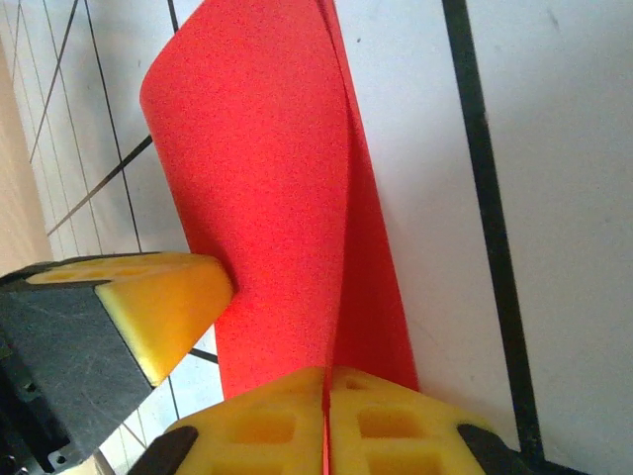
I need the approach-axis distance from the fingertips to the red sheet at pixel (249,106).
Answer:
Roughly 4.7 cm.
so is the red sheet left of the tool tip or what
Answer:
Yep.
